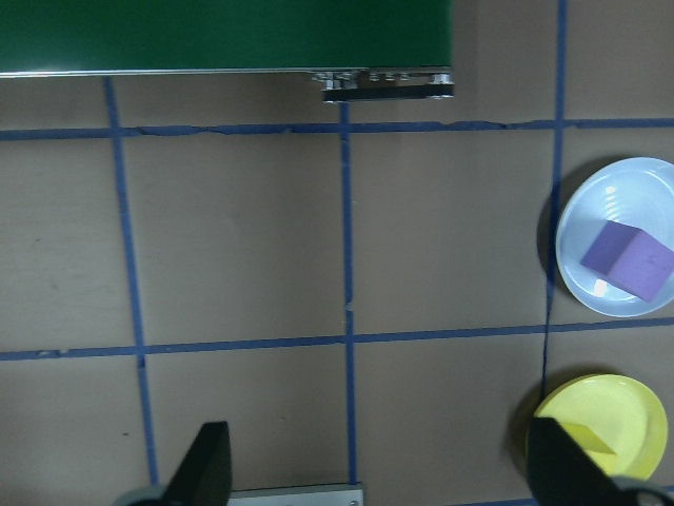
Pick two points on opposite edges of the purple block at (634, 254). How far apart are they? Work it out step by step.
Real size: about 6.4 cm
Edges: (614, 285), (648, 234)
Size in the image = sqrt((648 - 614)^2 + (285 - 234)^2) = 61 px
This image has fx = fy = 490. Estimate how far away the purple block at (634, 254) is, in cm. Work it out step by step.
Depth = focal length * real size / size in the image = 490 * 6.4 / 61 = 51.4 cm
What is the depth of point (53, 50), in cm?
42.2
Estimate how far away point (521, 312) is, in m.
0.591
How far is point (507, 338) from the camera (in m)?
0.595
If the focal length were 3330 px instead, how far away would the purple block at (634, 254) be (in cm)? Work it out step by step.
Depth = focal length * real size / size in the image = 3330 * 6.4 / 61 = 349.4 cm
